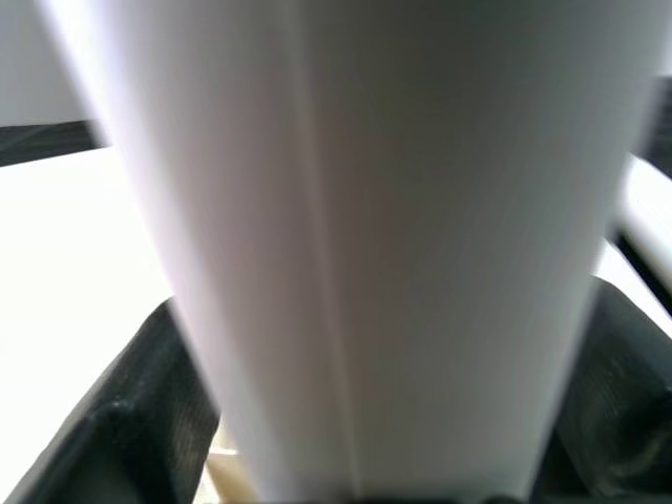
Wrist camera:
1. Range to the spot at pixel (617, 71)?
4.7 centimetres
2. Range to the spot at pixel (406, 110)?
4.0 centimetres
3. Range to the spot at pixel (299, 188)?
4.4 centimetres
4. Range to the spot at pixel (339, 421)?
6.1 centimetres
